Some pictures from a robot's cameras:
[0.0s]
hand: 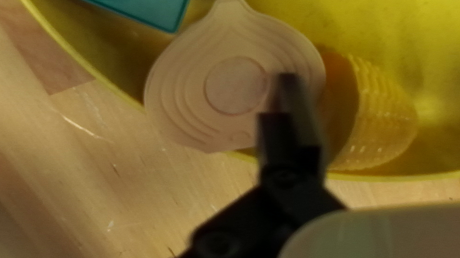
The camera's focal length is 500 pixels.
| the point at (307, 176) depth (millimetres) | 110 |
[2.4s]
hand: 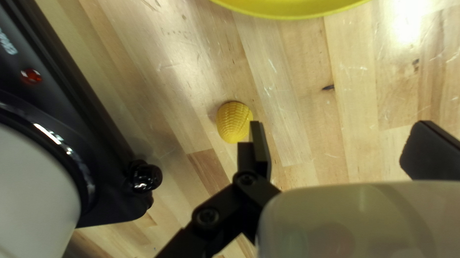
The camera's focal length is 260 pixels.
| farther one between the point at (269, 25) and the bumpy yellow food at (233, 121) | bumpy yellow food at (233, 121) |
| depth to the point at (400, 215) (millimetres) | 68 |
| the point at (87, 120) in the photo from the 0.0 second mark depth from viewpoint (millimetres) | 196 |
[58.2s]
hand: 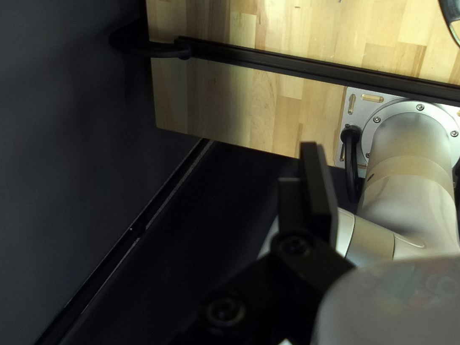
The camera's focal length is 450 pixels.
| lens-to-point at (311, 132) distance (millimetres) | 623 |
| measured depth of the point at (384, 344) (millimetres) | 65 |
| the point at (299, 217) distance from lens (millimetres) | 116 |
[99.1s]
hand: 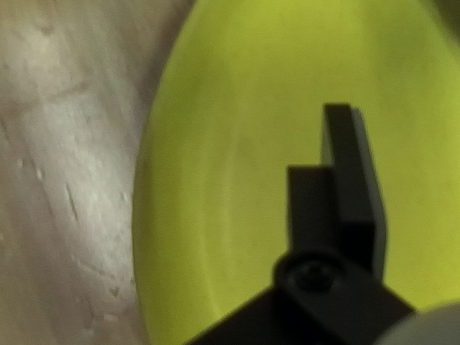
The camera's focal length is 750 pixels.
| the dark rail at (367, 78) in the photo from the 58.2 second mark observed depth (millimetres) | 539 |
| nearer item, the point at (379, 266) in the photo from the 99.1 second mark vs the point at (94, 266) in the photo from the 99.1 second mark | point at (379, 266) in the photo from the 99.1 second mark |
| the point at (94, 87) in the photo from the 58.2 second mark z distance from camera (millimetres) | 674 |
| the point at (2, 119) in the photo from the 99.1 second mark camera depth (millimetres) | 209 |
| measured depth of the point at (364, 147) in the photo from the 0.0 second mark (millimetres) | 143 |
